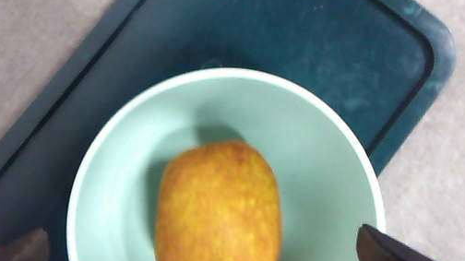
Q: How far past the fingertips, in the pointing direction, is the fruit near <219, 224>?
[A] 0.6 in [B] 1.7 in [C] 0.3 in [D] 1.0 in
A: B
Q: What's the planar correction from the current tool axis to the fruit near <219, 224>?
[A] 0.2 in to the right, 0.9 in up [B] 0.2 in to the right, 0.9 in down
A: B
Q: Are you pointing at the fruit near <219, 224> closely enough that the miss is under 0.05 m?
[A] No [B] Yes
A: B
